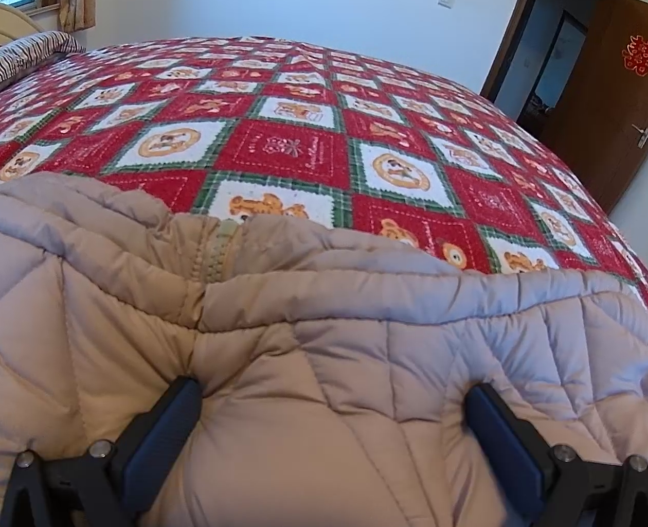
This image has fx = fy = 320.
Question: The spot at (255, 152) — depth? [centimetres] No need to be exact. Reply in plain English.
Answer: Looks like 22 cm.

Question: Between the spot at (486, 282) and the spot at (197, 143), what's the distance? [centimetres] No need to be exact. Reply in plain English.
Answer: Somewhere around 22 cm.

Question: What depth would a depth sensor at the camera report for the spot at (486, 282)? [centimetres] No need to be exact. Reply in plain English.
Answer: About 12 cm from the camera.

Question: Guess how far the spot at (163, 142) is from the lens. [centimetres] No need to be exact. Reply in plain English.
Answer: Roughly 22 cm.

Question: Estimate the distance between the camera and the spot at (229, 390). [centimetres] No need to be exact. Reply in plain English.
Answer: About 9 cm.

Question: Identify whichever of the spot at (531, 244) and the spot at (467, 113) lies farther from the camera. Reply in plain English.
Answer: It would be the spot at (467, 113).

